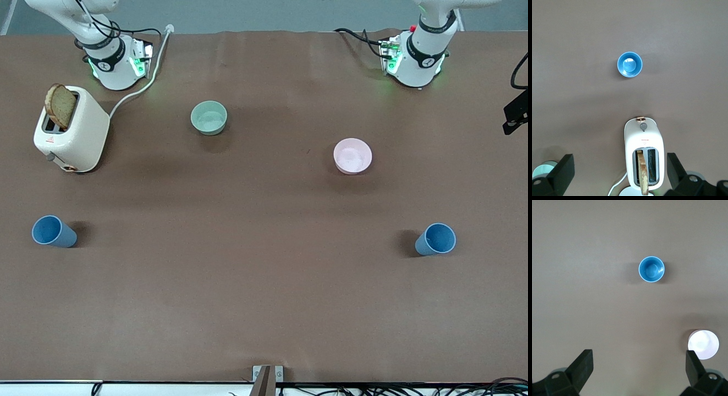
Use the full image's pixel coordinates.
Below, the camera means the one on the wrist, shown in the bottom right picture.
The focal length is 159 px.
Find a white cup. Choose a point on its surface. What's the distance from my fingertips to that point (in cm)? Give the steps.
Where the fingertips would meet: at (639, 359), depth: about 16.4 cm
White cup: at (703, 344), depth: about 64.4 cm
Ahead = object depth - fingertip depth = 64.4 - 16.4 = 48.0 cm
Right of the fingertips: about 23.3 cm
Down from the fingertips: about 12.2 cm
Total distance = sqrt(ahead^2 + right^2 + down^2) = sqrt(48.0^2 + 23.3^2 + 12.2^2) = 54.7 cm
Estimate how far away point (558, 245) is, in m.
0.602
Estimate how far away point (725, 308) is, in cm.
62.6
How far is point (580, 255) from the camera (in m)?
0.606
